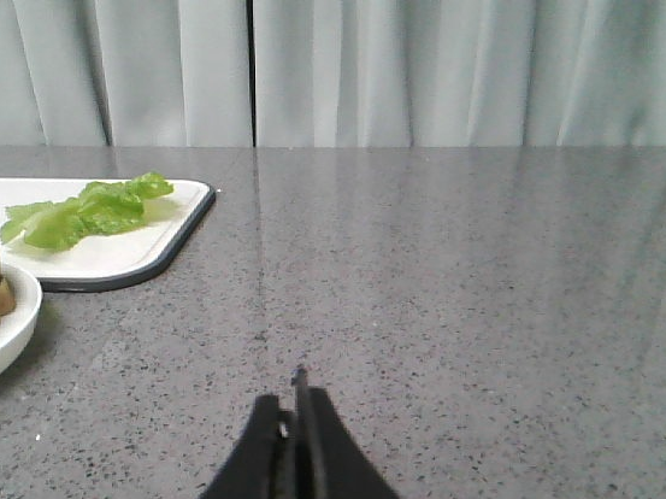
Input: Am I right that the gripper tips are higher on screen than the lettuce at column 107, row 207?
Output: Nope.
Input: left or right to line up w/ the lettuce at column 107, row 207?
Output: Left.
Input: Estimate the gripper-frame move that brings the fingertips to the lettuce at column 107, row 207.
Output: Left 14.5 cm, down 4.6 cm, forward 36.5 cm.
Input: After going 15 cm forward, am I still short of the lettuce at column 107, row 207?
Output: Yep.
